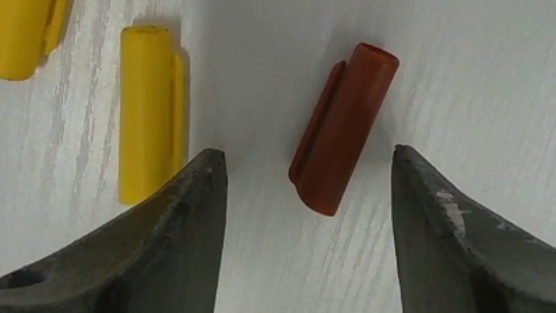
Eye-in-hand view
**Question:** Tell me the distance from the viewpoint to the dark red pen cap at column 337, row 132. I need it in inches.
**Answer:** Around 5.6 inches.

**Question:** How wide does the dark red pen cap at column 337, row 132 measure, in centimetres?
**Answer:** Probably around 1.5 centimetres.

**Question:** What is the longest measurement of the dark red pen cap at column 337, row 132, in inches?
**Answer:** I'd guess 1.6 inches.

